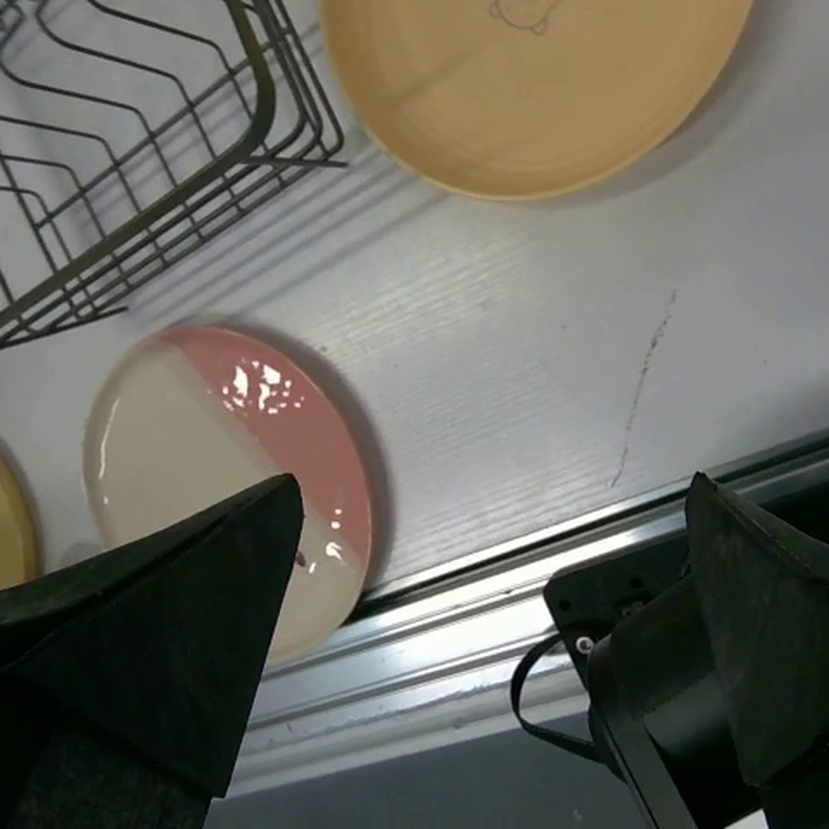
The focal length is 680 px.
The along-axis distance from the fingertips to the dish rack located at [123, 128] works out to 29.3 centimetres.
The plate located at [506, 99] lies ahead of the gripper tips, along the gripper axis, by 23.9 centimetres.
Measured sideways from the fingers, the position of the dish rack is 22.4 centimetres to the left.
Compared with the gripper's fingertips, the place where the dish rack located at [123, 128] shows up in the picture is higher.
